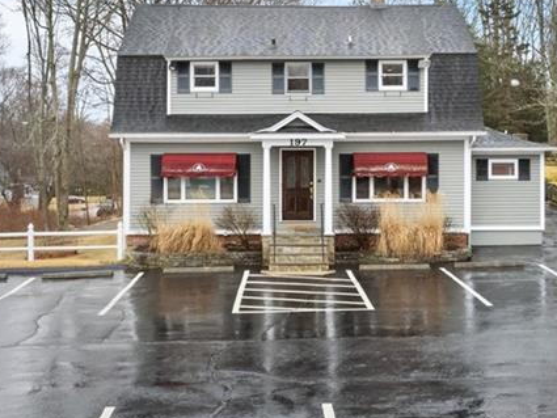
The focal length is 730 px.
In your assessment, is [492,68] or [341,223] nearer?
[341,223]

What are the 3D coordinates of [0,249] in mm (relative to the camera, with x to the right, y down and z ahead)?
(-7868, 1095, 21048)

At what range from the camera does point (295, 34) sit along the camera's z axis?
21.8 meters

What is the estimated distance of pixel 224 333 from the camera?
39.9 feet

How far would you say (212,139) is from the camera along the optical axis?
65.6 ft

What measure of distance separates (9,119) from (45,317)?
40433mm

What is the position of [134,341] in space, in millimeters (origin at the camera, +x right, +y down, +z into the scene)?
(-2258, 2048, 11775)

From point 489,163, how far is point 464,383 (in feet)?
42.3

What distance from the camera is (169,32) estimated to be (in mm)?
22066

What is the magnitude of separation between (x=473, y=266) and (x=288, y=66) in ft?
25.7

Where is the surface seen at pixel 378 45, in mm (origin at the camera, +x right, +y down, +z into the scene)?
(2971, -4881, 21130)

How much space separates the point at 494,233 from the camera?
2122cm

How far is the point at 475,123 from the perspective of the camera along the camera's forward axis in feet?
66.8

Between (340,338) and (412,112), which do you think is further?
(412,112)

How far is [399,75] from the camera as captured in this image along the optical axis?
2104 cm

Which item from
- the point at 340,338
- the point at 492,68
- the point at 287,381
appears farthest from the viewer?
the point at 492,68

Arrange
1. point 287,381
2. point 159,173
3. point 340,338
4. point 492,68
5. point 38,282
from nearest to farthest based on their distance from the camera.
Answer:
1. point 287,381
2. point 340,338
3. point 38,282
4. point 159,173
5. point 492,68

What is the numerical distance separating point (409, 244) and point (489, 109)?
21.0 m

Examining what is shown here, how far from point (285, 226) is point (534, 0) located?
2893 centimetres

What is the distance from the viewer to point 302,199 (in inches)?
820

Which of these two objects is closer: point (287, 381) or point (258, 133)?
point (287, 381)

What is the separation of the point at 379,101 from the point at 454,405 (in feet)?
44.8

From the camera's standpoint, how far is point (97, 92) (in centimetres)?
3718
